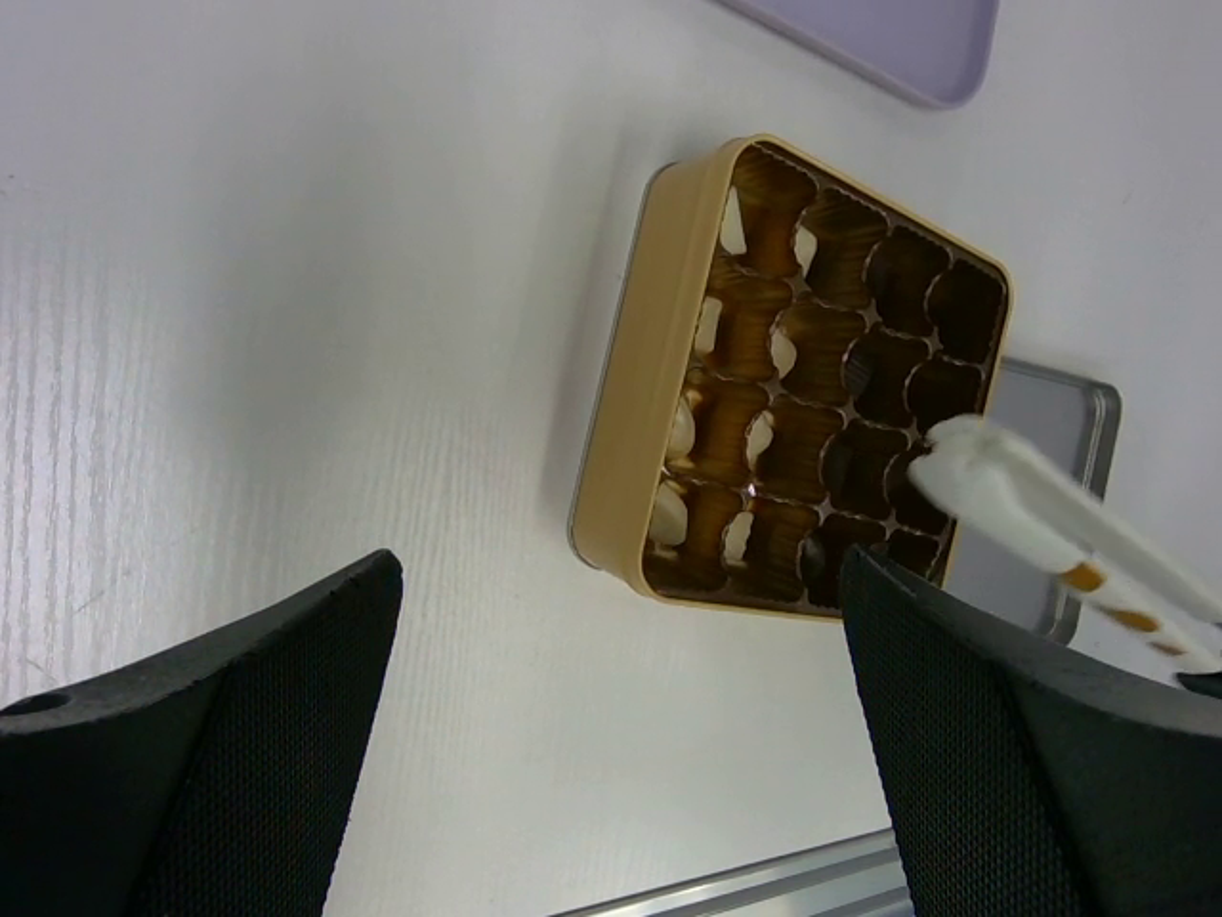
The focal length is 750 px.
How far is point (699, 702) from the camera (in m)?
0.37
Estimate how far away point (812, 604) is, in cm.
32.7
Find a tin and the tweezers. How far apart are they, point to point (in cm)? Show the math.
Tin: at (632, 430), depth ≈ 29.2 cm
Tweezers: at (1041, 522), depth ≈ 20.3 cm
Difference across the image ≈ 11.4 cm
Depth difference = 29.2 - 20.3 = 8.9 cm
Total distance = √(difference across the image² + depth difference²) = √(11.4² + 8.9²) = 14.5 cm
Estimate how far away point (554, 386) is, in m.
0.31
